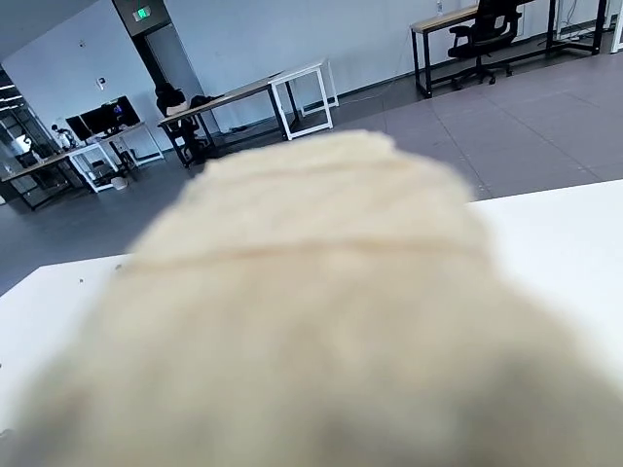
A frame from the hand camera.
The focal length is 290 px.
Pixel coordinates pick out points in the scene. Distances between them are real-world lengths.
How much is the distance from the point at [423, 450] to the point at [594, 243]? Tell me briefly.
0.289m or so.

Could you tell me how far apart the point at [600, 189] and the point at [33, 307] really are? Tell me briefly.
Around 0.860m.

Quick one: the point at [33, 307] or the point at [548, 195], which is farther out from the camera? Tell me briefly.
The point at [33, 307] is further away.

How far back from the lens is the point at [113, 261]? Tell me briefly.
Around 0.562m.

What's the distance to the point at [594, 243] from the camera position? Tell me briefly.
Its depth is about 0.276m.

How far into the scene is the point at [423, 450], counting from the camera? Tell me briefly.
Depth: 0.116m.

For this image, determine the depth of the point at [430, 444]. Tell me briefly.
It's about 0.117m away.

